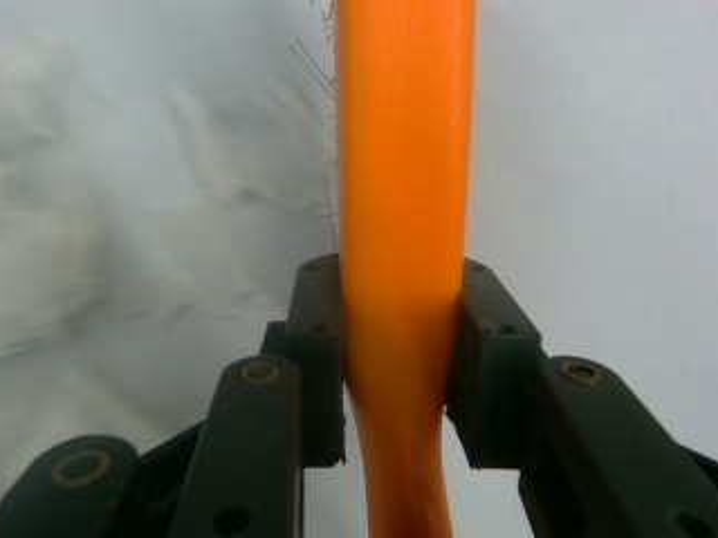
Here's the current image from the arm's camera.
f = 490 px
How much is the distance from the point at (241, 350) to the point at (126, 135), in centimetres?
Approximately 8.6 cm.

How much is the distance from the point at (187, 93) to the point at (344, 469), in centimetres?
Approximately 14.7 cm.

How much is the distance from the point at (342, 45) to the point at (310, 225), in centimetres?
Approximately 10.3 cm.

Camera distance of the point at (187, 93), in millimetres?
About 174 mm.

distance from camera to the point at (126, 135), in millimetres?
Depth: 169 mm.

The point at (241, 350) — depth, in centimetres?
The depth is 17.1 cm.

